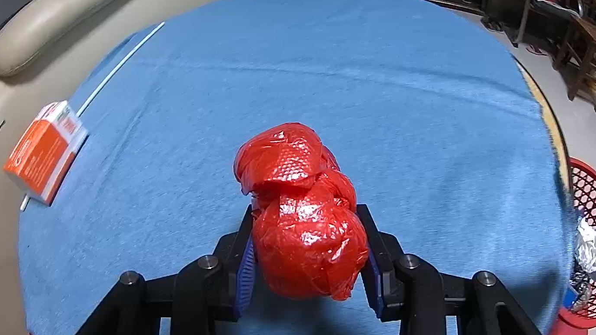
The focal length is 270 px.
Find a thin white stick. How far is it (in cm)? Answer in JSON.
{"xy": [118, 67], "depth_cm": 44.5}
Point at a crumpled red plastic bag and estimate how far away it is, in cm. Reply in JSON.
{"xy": [303, 210], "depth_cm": 8.5}
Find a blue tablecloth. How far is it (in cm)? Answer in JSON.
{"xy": [348, 88], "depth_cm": 29.4}
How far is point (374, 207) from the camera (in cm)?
19.5
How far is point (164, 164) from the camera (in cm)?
24.9
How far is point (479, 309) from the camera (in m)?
0.051
